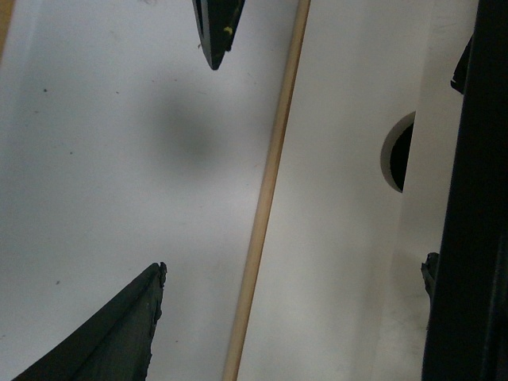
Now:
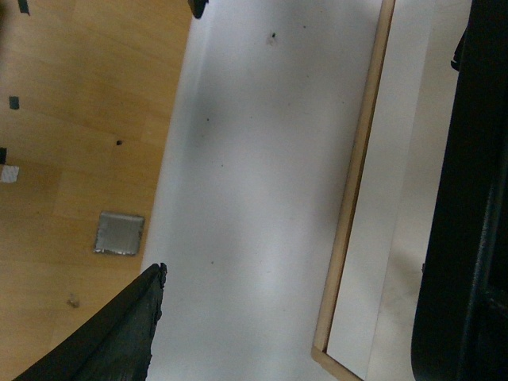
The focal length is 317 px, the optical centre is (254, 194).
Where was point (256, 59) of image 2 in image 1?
[124, 19]
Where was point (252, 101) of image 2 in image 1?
[117, 71]
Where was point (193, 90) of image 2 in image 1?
[22, 50]
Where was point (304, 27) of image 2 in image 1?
out of view
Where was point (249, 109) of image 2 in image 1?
[113, 81]
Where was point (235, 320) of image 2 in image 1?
hidden
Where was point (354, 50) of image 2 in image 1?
[266, 23]
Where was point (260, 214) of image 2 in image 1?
[131, 219]
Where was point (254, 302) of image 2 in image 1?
hidden
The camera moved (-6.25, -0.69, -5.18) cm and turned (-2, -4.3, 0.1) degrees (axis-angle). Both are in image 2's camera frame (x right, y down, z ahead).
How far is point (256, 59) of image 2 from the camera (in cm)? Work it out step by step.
Same point in image 1: (124, 19)
Lens distortion: small
With the camera's turn undone = (124, 19) rotated by (2, 4.3, -0.1) degrees = (148, 10)
Disparity in x = 148 - 256 = -108 px
Pixels from centre = 148 - 254 = -106 px
Depth = (focal length * move right - pixels from centre * move ahead) / disparity = (317 * (-6.25) - (-106) * (-5.18)) / (-108) = (-1981.25 - 549.08) / (-108) = -2530.33 / (-108) = 23.4 cm
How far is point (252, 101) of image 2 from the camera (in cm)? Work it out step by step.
Same point in image 1: (117, 71)
Lens distortion: small
With the camera's turn undone = (117, 71) rotated by (2, 4.3, -0.1) degrees = (142, 62)
Disparity in x = 142 - 252 = -110 px
Pixels from centre = 142 - 254 = -112 px
Depth = (focal length * move right - pixels from centre * move ahead) / disparity = (317 * (-6.25) - (-112) * (-5.18)) / (-110) = (-1981.25 - 580.16) / (-110) = -2561.41 / (-110) = 23.3 cm
